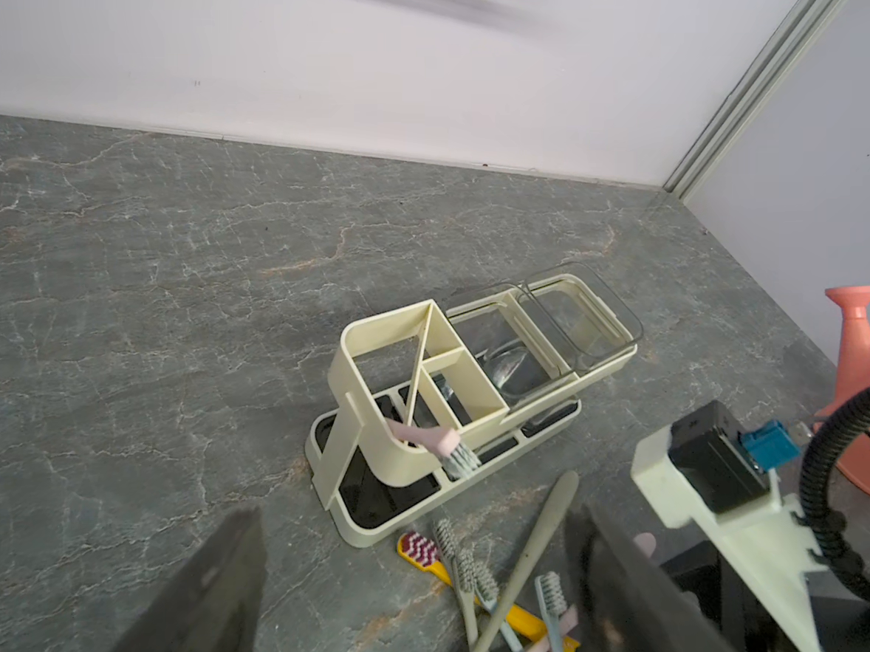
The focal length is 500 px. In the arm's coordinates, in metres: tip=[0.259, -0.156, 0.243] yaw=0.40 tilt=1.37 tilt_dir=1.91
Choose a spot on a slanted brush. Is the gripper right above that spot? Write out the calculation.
Slanted brush: pixel (427, 437)
Spot straight below the gripper: below the image
Error right in the image ≈ 0.046 m
Error up in the image ≈ 0.093 m
Image right, in the arm's axes = (cos(yaw), sin(yaw)) = (cos(0.40), sin(0.40)) = (0.921, 0.389)
Image up, in the arm's axes = (-sin(yaw), cos(yaw)) = (-0.389, 0.921)
Move = error right × image right + error up × image up = 0.046 × (0.921, 0.389) + 0.093 × (-0.389, 0.921) = (0.006, 0.104) m
Goal = tip + move = (0.259, -0.156) + (0.006, 0.104) = (0.265, -0.052) m
Distance to move = √(0.006² + 0.104²) = 0.104 m
Lined up (within 0.02 m)? 0.104 ≥ 0.02, so no
